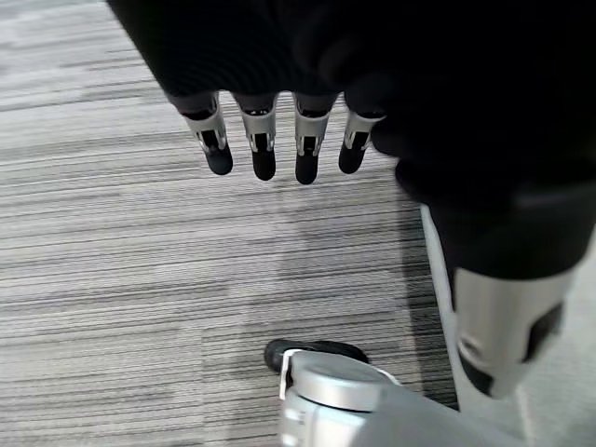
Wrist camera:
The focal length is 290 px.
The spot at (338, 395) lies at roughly 19.0 centimeters from the camera.
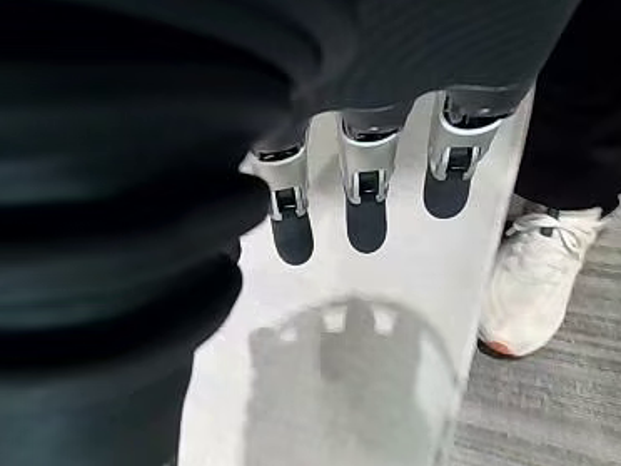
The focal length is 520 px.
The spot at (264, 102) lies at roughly 6.5 centimeters from the camera.
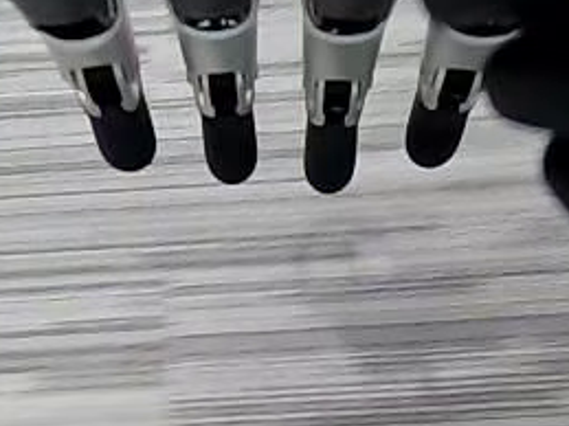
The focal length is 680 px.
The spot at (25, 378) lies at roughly 69.4 centimeters from the camera.
